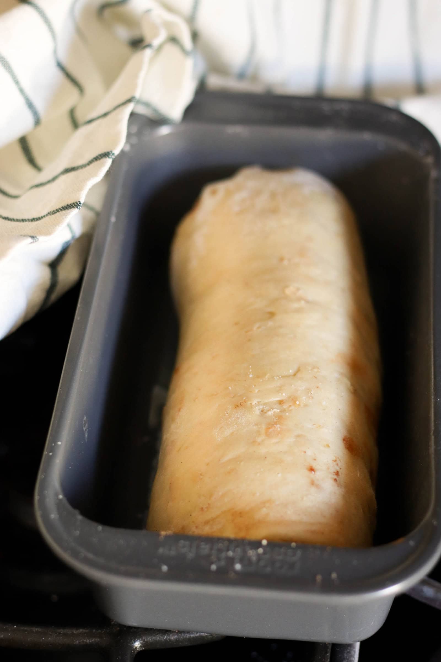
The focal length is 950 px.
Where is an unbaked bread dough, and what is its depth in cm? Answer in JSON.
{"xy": [272, 368], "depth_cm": 40.8}
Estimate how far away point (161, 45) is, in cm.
48.9
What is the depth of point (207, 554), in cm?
34.9
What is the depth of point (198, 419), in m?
0.409
